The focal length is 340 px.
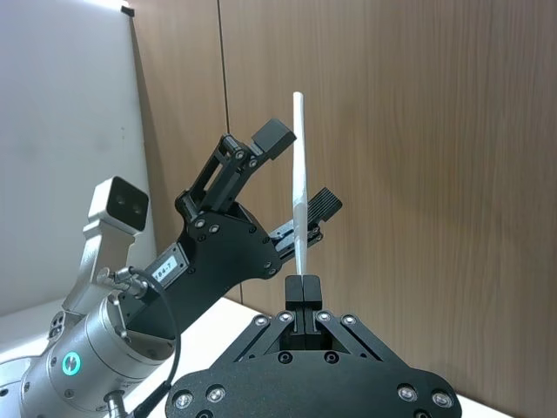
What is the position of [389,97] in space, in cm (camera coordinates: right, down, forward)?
(13.2, -13.5, 41.1)

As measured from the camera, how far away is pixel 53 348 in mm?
212

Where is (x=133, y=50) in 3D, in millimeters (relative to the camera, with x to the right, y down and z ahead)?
(-369, -398, 855)

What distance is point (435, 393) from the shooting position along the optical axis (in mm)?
89

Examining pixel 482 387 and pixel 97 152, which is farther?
pixel 97 152

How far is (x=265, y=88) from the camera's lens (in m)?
0.55

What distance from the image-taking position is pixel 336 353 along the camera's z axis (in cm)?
10.3

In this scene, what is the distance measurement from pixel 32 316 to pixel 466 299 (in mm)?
817

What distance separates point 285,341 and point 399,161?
338mm

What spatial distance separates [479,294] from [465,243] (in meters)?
0.06

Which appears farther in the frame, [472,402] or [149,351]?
[472,402]

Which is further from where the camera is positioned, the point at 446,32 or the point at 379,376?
the point at 446,32

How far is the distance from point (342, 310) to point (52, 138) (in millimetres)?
719

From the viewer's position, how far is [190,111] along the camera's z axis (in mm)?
722

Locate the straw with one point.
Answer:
[300,173]

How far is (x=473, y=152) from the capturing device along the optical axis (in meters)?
0.36

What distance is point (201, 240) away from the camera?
0.633 feet

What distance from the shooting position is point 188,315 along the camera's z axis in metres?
0.22
